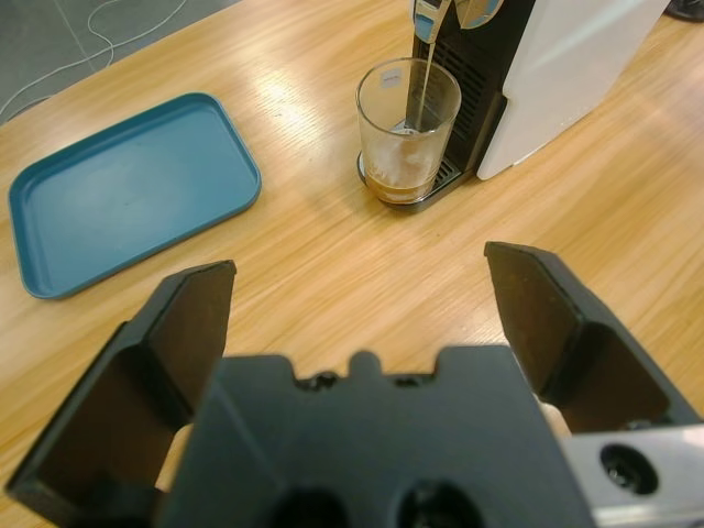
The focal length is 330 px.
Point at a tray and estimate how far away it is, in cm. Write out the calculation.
Location: (127, 193)
Endpoints: (15, 247), (239, 137)
Size in pixels = sqrt((239 - 15)**2 + (247 - 137)**2) = 250 px
Physical size ~ 24.0 cm
Depth = focal length * physical size / size in pixels = 330 * 24.0 / 250 = 31.7 cm
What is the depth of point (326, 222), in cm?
31.6
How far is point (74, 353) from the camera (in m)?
0.279
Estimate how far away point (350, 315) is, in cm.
28.4
